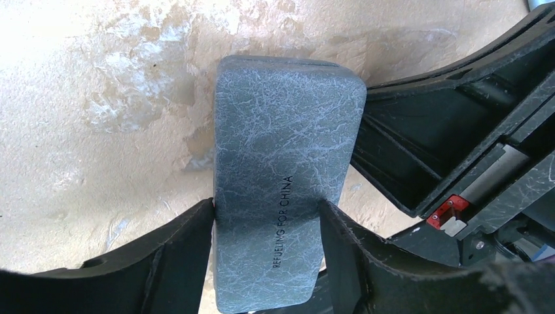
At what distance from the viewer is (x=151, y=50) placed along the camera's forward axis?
0.454 feet

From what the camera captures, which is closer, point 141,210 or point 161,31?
point 161,31

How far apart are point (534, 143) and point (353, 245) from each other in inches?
3.39

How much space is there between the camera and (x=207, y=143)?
0.549 feet

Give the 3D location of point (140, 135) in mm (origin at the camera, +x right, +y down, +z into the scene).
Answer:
(-77, -13, 153)

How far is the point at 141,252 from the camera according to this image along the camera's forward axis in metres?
0.080

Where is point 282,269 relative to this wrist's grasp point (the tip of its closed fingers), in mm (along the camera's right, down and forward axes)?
(8, 41, 18)

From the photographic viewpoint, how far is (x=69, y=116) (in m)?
0.139

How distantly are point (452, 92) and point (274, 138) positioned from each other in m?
0.079

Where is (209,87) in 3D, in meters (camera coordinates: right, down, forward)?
(-0.040, -0.040, 0.154)

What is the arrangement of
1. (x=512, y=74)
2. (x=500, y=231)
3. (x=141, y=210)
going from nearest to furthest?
(x=512, y=74) < (x=141, y=210) < (x=500, y=231)

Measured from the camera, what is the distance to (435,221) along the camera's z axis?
13.3cm

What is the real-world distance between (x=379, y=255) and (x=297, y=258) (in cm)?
9.3

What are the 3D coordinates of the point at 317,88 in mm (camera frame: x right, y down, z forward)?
(15, -30, 119)

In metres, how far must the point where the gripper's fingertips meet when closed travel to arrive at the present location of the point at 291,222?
0.016

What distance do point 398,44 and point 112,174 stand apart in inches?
7.48

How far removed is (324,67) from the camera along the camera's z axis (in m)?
0.132

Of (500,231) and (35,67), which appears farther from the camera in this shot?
(500,231)

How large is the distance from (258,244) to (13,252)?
140 millimetres

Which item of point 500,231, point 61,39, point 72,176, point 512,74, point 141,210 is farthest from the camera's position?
point 500,231

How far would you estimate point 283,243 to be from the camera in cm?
15.6

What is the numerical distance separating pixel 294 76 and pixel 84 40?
3.93 inches

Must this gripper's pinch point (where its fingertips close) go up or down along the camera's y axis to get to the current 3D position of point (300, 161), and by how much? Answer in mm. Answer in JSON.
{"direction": "up", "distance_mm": 23}

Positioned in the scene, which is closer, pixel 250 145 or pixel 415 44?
pixel 250 145

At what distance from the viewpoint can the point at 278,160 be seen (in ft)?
0.430

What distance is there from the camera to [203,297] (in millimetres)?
217

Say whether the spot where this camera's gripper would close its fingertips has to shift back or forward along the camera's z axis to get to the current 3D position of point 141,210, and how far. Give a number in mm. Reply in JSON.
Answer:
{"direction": "forward", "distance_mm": 24}
